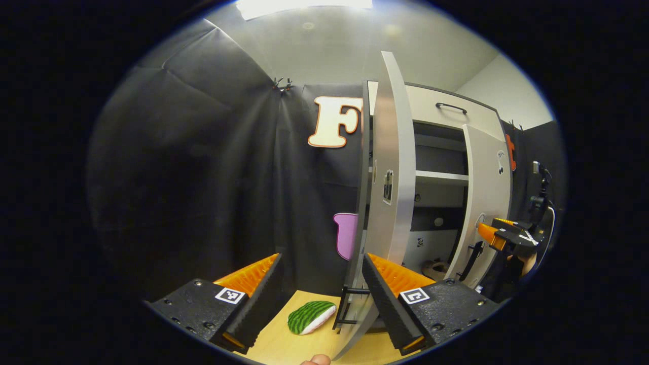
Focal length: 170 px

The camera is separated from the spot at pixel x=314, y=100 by 0.729m.
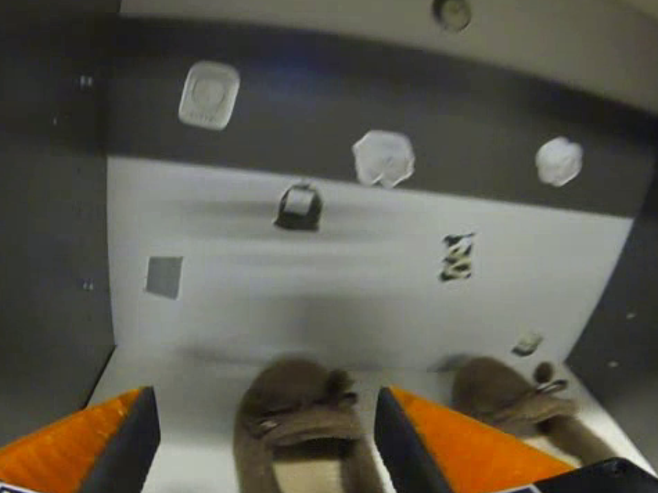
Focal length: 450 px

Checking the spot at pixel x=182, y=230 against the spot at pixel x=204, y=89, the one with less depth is the spot at pixel x=204, y=89.
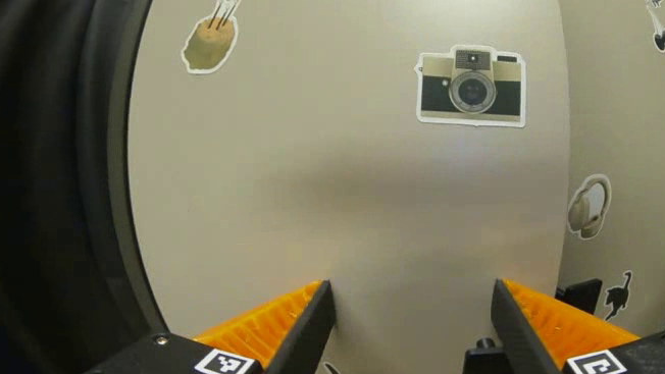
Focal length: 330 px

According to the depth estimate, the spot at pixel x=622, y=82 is 0.160m from the camera.
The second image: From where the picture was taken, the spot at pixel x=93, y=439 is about 0.102m away.
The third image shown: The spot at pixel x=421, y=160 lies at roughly 0.129m from the camera.
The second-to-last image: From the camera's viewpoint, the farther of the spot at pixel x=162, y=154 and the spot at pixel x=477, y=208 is the spot at pixel x=477, y=208.
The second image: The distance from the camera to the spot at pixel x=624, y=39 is 0.286m.
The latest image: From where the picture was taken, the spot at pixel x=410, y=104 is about 0.126m away.
